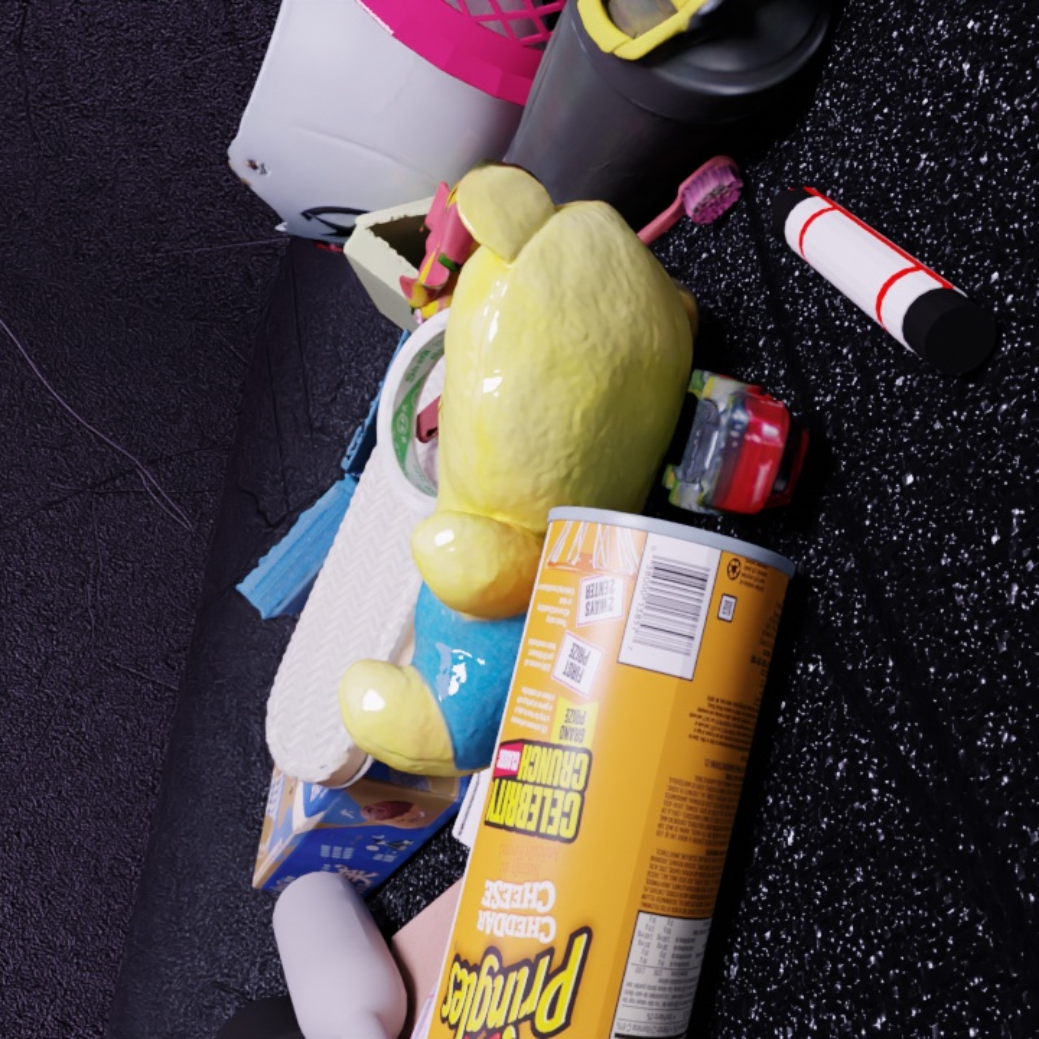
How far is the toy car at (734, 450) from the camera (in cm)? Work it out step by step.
Endpoints: (745, 382), (708, 514)
True size ≈ 4.4 cm
Size in pixels = sqrt((745 - 708)^2 + (514 - 382)^2) = 137 px
Focal length ≈ 1320 px
Distance from the camera = focal length * true size / size in pixels = 1320 * 4.4 / 137 = 42.4 cm
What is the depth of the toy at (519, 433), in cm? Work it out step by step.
Endpoints: (589, 203), (456, 779)
True size ≈ 21.4 cm
Size in pixels = sqrt((589 - 456)^2 + (779 - 203)^2) = 591 px
Distance from the camera = focal length * true size / size in pixels = 1320 * 21.4 / 591 = 47.8 cm
